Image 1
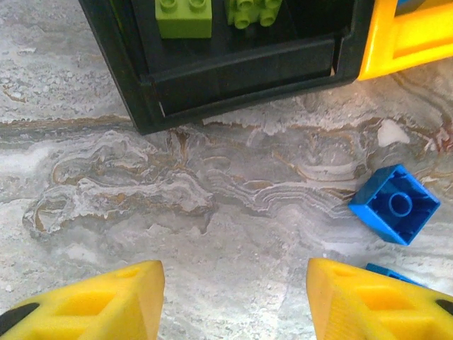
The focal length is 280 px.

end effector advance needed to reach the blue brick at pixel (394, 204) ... 6.4 cm
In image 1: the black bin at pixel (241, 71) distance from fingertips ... 9.1 cm
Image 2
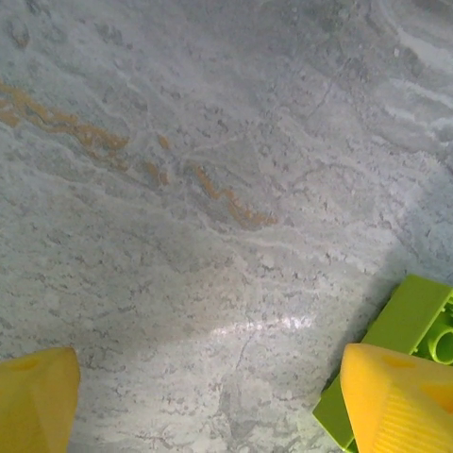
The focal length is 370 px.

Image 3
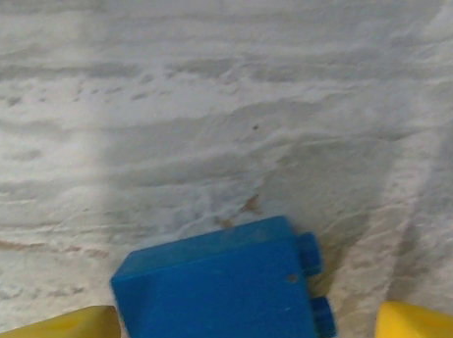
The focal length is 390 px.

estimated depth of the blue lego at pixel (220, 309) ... 7.8 cm
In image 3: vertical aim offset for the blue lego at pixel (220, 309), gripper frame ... up 1.4 cm
